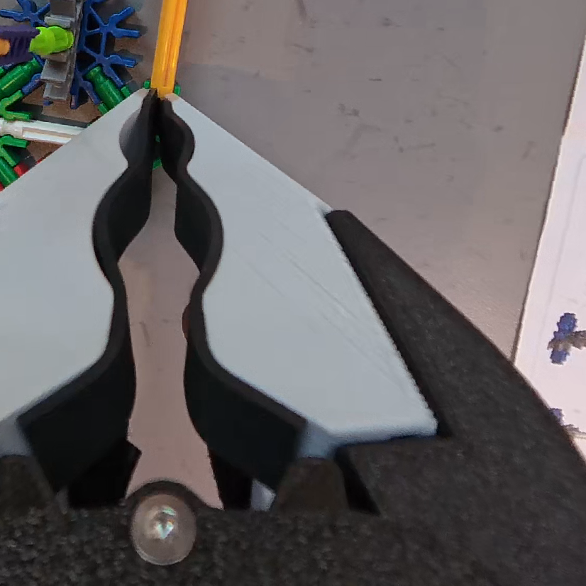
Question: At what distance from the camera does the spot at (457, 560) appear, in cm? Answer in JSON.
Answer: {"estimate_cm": 6.1}

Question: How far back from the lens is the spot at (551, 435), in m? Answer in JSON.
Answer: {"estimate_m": 0.077}

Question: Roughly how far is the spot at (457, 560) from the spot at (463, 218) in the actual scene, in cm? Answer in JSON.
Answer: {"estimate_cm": 12.8}

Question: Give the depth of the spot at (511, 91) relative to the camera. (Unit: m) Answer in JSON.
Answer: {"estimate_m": 0.162}

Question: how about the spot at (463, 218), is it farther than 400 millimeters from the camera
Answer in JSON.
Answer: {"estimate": false}

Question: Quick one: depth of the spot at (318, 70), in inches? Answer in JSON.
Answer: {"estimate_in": 6.0}

